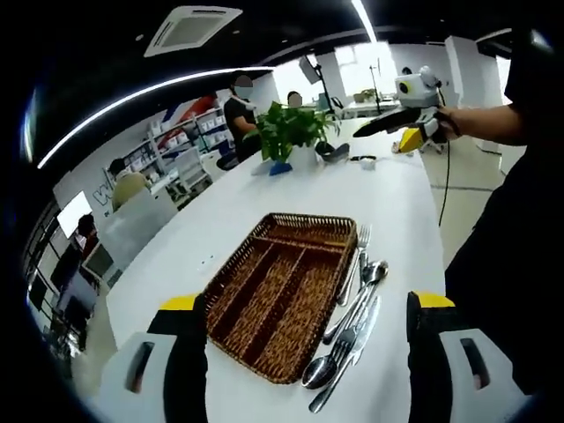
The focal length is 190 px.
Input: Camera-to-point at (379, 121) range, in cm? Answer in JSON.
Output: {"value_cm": 31.2}
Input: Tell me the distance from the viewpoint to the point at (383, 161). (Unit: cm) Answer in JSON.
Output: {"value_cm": 70.0}
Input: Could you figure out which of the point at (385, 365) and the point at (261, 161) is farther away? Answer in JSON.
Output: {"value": "point at (261, 161)"}
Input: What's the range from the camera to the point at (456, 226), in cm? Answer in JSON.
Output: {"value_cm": 109.6}
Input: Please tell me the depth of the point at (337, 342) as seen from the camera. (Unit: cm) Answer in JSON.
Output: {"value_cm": 23.9}
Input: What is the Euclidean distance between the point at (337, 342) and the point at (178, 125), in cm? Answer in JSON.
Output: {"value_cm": 577.3}
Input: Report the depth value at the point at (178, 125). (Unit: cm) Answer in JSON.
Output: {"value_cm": 394.0}
